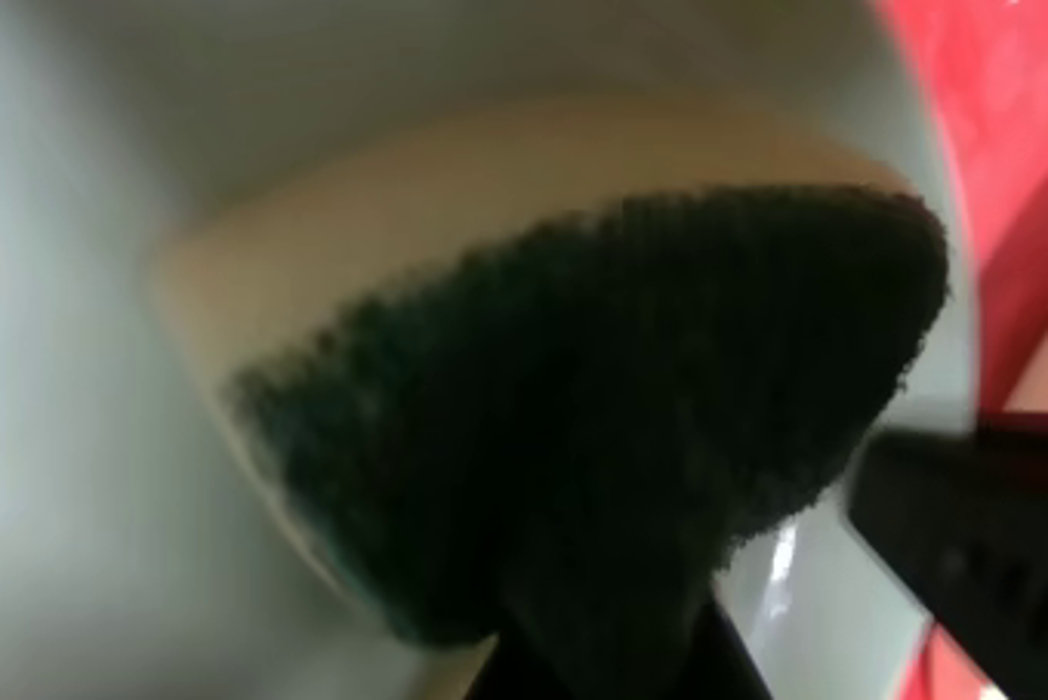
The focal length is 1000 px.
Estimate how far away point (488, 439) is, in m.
0.072
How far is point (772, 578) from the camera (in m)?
0.147
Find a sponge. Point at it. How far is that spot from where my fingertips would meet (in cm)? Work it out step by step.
Where the fingertips would meet: at (615, 628), depth ≈ 9.5 cm
Sponge: at (550, 331), depth ≈ 7.1 cm
Ahead = object depth − fingertip depth = 7.1 − 9.5 = -2.4 cm
Right of the fingertips ≈ -0.4 cm
Down from the fingertips ≈ -3.0 cm
Total distance = √(ahead² + right² + down²) = √((-2.4)² + (-0.4)² + (-3.0)²) = 3.9 cm
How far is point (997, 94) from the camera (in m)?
0.155
